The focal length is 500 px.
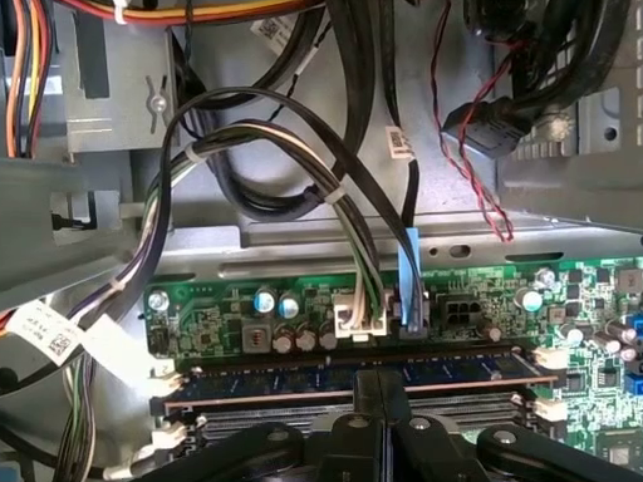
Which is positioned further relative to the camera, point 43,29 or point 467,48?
point 467,48

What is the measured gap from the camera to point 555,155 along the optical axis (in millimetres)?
152

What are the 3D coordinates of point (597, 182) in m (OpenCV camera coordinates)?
(0.075, -0.016, 0.130)

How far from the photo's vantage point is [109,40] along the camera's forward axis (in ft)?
0.48

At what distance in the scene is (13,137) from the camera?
0.599 feet

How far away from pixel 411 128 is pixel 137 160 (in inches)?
4.43

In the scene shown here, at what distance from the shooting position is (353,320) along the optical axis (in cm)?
17.1

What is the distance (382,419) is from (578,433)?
13.7 centimetres

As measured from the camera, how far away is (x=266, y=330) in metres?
0.20

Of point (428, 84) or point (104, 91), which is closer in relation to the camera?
point (104, 91)

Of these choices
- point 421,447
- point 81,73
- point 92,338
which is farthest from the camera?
point 92,338

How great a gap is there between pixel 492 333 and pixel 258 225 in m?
0.10

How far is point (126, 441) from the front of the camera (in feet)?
0.72

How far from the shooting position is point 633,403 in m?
0.21

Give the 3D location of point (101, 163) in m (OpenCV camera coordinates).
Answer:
(-0.076, -0.027, 0.173)

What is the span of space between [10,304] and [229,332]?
98mm

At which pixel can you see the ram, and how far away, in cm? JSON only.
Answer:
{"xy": [254, 382], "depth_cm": 18.3}

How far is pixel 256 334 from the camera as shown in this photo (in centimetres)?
19.6
